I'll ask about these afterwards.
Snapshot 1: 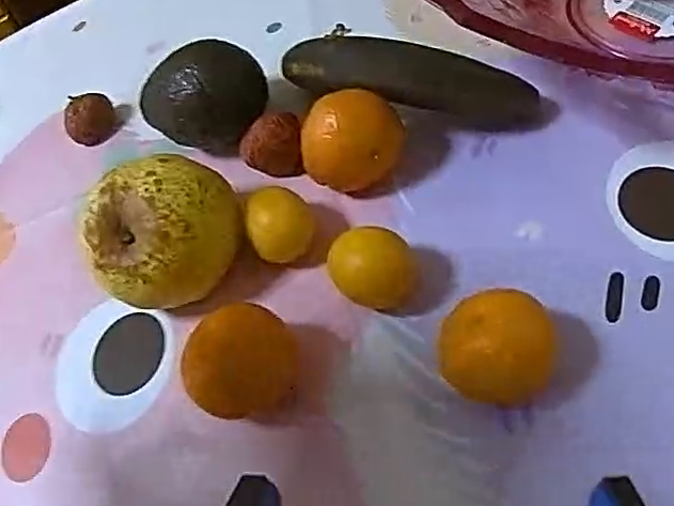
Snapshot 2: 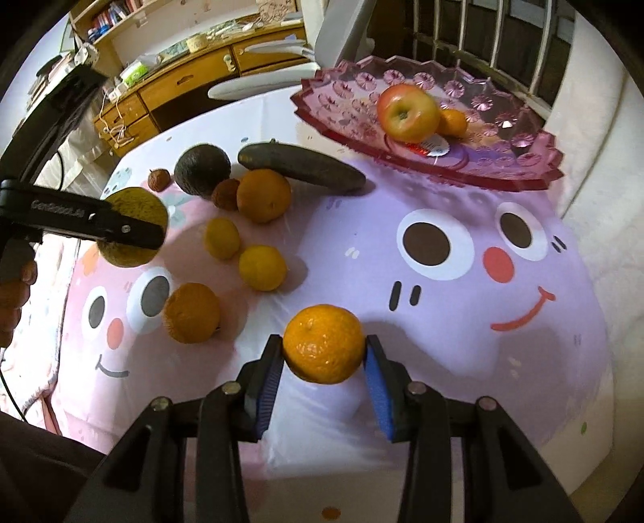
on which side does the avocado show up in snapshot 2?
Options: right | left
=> left
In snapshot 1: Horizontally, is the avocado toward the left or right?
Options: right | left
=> left
